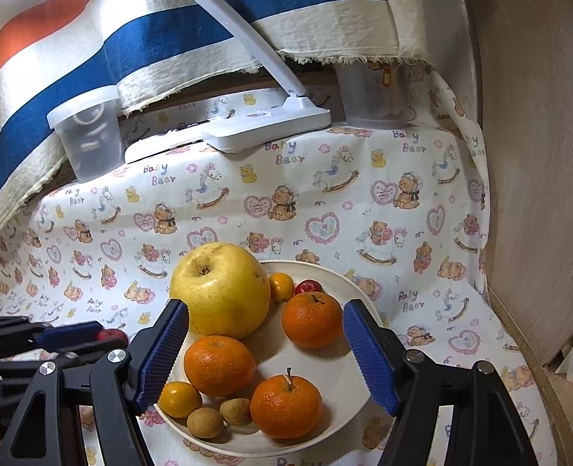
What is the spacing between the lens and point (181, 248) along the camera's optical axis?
0.284 m

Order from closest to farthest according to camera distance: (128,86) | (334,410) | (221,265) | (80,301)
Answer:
(334,410)
(221,265)
(128,86)
(80,301)

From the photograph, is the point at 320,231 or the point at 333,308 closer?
the point at 333,308

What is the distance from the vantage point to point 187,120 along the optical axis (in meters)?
0.327

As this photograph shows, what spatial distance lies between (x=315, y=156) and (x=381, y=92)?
10.0 centimetres

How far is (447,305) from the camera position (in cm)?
24.9

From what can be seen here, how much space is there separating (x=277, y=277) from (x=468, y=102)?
29.6 centimetres

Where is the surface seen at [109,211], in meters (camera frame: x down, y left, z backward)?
(-0.025, 0.207, -0.258)

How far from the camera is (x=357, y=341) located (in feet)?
0.317

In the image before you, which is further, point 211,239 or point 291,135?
point 211,239

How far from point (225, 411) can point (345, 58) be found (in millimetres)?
275

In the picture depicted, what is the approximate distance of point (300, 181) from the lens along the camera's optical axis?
0.255m

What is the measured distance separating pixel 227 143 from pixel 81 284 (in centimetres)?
30.0

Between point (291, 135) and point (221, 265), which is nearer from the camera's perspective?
point (221, 265)

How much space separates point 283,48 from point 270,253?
21.7 centimetres

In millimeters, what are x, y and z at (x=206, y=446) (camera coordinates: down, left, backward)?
(128, 45, -114)

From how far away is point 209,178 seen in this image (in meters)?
0.250

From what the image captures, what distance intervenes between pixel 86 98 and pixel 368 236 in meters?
0.348

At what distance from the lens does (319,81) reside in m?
0.317

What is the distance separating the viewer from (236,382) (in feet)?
0.498

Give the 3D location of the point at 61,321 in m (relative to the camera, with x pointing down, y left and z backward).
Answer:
(0.120, 0.298, -0.241)

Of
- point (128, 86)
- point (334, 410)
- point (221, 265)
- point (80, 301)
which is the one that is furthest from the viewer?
point (80, 301)

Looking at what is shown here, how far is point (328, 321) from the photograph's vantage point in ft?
0.617
